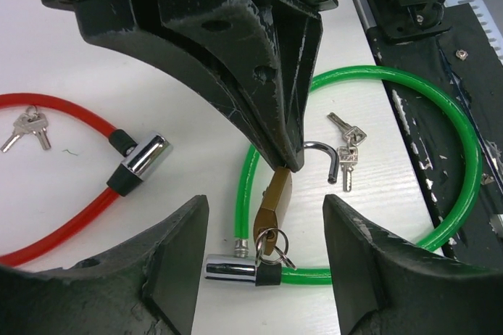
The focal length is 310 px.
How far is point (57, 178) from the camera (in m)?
0.285
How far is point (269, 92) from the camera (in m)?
0.119
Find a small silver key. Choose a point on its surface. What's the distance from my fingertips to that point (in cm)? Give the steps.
Where the fingertips would meet: at (266, 201), depth ≈ 14.9 cm
Small silver key: at (354, 135), depth ≈ 28.4 cm
Forward = object depth − fingertip depth = 28.4 − 14.9 = 13.5 cm
Right of the fingertips ≈ 7.8 cm
Down from the fingertips ≈ -4.2 cm
Straight-line distance = √(forward² + right² + down²) = √(13.5² + 7.8² + (-4.2)²) = 16.1 cm
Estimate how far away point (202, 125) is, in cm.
29.7
